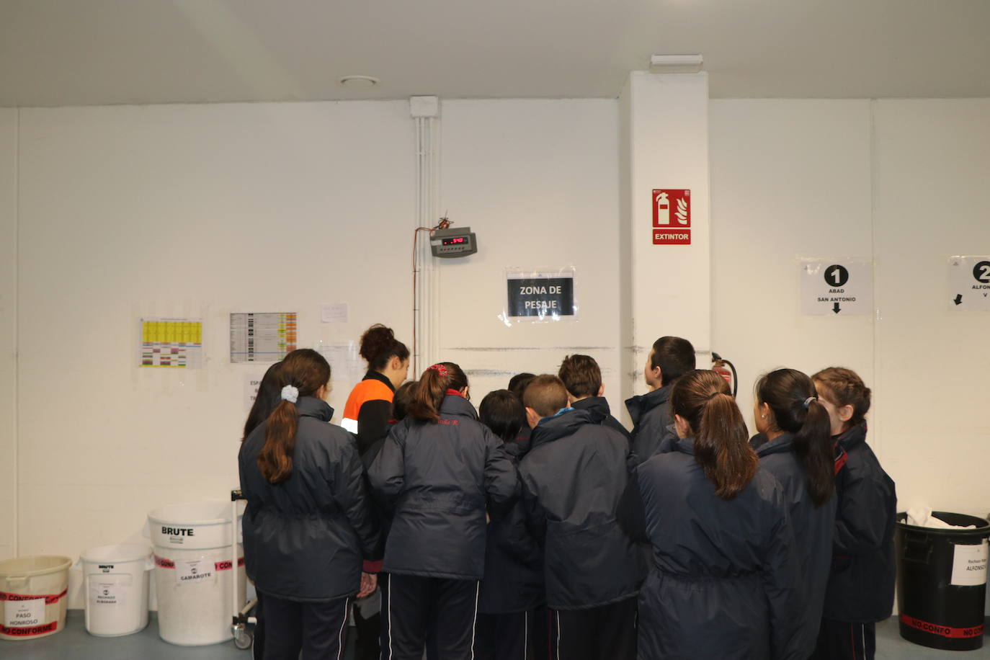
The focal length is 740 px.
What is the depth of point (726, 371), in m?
4.30
